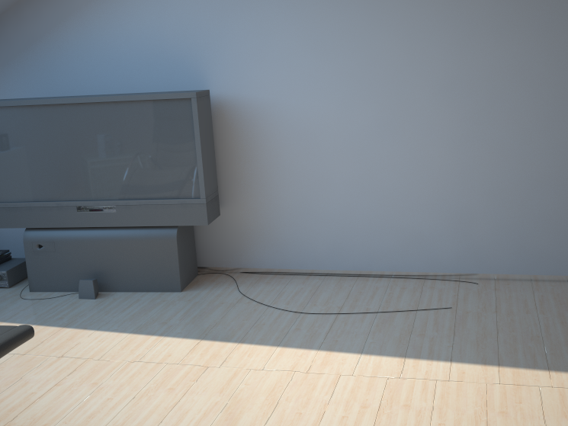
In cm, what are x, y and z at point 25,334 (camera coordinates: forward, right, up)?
(263, -98, -46)

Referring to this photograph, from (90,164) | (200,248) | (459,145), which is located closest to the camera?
(459,145)

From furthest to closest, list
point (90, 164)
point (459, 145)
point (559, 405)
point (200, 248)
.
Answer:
point (200, 248)
point (90, 164)
point (459, 145)
point (559, 405)

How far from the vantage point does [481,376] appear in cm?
343

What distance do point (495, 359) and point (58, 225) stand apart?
10.8ft

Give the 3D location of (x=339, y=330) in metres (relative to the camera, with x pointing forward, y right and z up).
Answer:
(4.14, 0.34, -0.72)

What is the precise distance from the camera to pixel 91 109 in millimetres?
4896

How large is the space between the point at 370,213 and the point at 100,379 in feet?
7.36

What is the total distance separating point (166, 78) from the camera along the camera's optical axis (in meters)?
5.18

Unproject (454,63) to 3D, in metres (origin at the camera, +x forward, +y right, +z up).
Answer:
(4.56, 1.16, 1.02)

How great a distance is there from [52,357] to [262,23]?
2.65m

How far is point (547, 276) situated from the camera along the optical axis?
15.5 ft

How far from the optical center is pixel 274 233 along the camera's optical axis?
5231mm

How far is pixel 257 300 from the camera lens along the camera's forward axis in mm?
4750

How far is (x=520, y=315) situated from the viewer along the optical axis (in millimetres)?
4156

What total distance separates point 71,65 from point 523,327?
12.7 ft

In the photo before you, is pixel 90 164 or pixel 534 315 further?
pixel 90 164

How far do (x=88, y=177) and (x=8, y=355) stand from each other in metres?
1.44

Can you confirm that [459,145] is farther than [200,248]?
No

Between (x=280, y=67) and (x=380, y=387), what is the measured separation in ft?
8.22

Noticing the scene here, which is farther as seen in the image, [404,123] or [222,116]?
[222,116]

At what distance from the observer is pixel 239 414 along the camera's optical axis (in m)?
3.25

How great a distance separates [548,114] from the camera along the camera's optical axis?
447cm
